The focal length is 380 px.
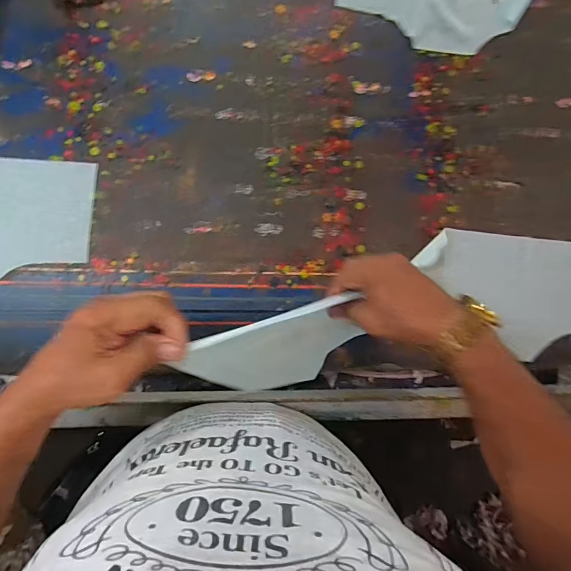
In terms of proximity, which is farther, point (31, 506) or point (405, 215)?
point (405, 215)

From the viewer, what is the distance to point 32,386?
0.881 ft

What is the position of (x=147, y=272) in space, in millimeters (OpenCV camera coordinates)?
(-168, -16, 442)

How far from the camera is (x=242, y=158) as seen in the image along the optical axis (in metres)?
0.48

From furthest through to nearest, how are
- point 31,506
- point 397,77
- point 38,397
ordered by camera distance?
point 397,77 → point 31,506 → point 38,397

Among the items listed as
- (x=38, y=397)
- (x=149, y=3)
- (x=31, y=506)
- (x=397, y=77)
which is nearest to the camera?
(x=38, y=397)

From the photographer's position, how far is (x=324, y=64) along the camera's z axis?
51.7 centimetres

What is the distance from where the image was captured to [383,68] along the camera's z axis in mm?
537

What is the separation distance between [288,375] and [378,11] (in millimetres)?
520

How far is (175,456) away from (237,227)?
273 millimetres

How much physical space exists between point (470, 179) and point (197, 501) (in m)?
0.53

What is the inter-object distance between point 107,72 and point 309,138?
0.893 ft

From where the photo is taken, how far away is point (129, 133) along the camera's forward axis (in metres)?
0.45

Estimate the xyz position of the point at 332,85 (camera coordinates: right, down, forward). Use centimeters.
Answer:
(6.2, -27.4, 51.6)

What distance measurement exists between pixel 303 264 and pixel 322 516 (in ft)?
0.97

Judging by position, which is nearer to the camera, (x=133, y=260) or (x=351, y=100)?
(x=133, y=260)

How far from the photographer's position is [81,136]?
1.425 ft

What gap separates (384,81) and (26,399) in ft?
1.85

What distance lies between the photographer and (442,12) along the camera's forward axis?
554 millimetres

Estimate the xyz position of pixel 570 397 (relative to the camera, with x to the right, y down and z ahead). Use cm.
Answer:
(41.2, 16.2, 61.2)

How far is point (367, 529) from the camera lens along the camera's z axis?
246 mm

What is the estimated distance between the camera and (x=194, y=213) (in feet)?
1.51

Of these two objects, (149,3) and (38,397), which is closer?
(38,397)
